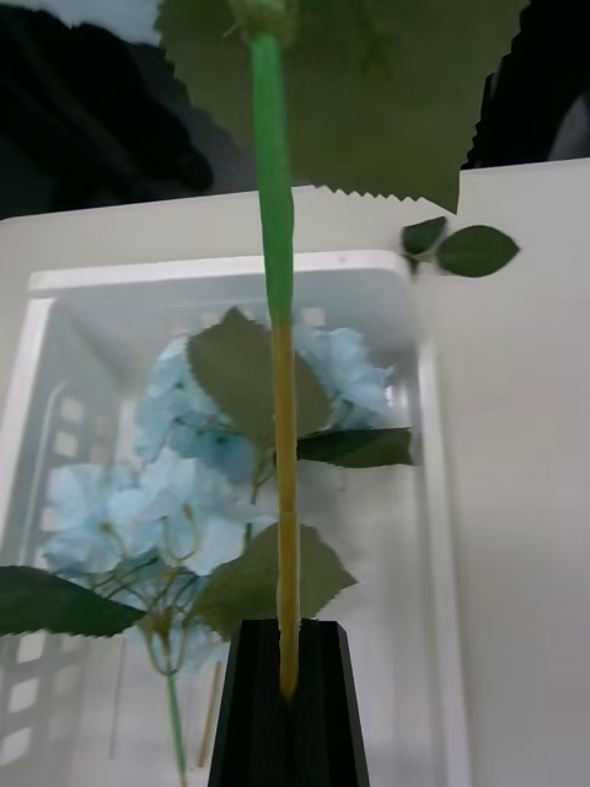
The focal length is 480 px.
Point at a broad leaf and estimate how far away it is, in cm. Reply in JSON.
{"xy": [473, 252], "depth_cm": 42.0}
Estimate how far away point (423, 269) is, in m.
0.426
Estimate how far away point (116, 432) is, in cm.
39.5
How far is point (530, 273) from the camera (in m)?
0.413
